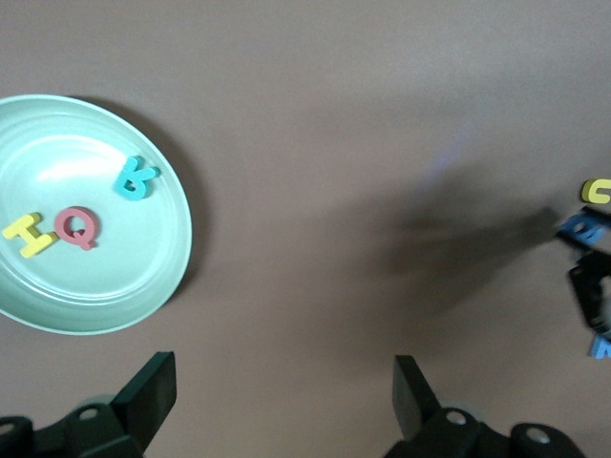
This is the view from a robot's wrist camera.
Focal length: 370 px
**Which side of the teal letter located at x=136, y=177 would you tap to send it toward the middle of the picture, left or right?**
left

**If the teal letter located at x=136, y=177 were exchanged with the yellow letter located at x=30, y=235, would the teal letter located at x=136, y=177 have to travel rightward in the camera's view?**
no

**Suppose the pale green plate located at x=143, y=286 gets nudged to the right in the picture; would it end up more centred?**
yes

